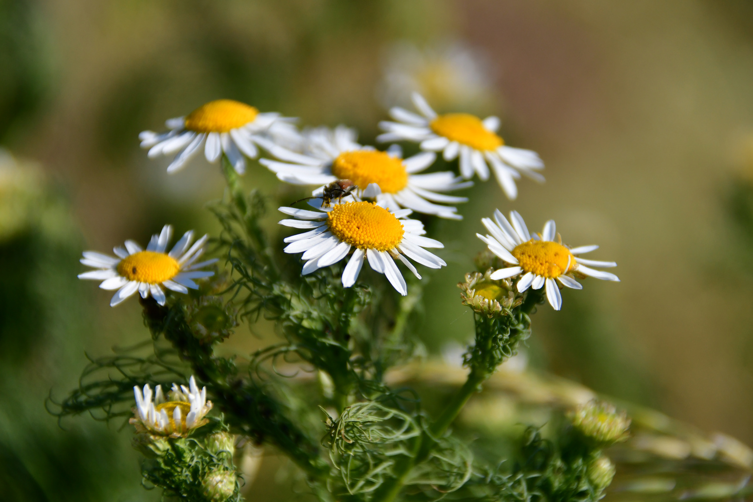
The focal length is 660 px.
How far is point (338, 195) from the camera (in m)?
0.11
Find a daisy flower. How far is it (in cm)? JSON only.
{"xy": [371, 172], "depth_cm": 11.6}
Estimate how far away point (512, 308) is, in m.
0.10
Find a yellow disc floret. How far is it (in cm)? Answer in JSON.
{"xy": [365, 226], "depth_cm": 9.9}
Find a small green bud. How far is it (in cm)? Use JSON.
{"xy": [601, 423], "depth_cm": 11.0}
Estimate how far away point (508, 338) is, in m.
0.10
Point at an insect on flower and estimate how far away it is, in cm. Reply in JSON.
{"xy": [333, 193], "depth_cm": 10.9}
